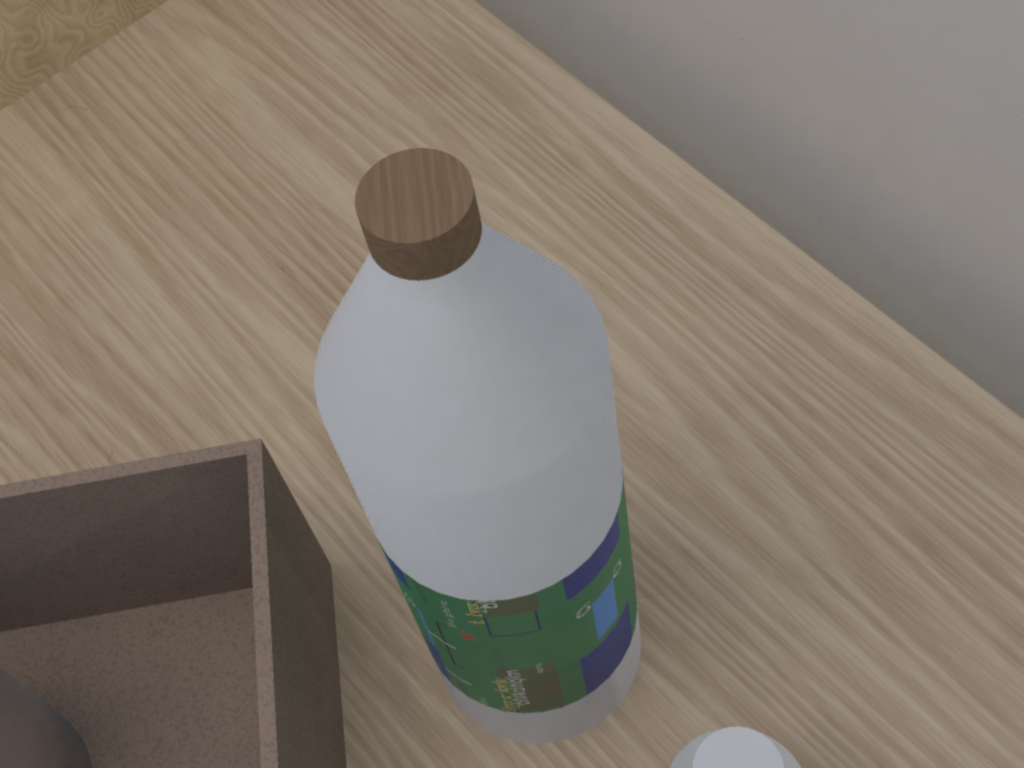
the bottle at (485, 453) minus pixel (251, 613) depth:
-9.7 inches
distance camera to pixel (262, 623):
20.1 inches
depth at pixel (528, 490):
16.1 inches
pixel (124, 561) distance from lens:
23.9 inches
